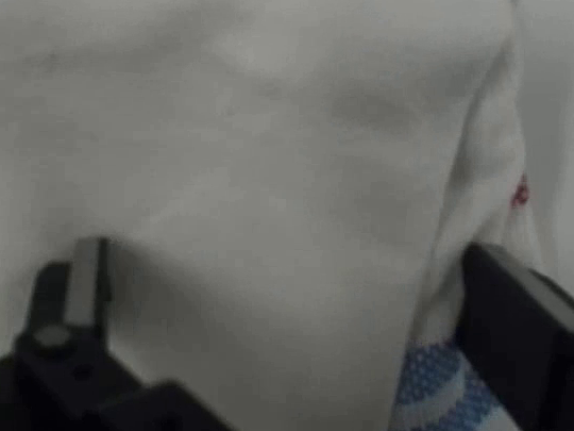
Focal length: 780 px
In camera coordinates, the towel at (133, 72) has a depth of 15.4 centimetres.
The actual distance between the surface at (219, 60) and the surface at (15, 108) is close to 4.3 centimetres.
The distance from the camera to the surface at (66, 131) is 15.5 centimetres.
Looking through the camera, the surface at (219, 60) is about 15.6 centimetres away.
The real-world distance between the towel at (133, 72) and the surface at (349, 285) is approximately 6.1 centimetres.
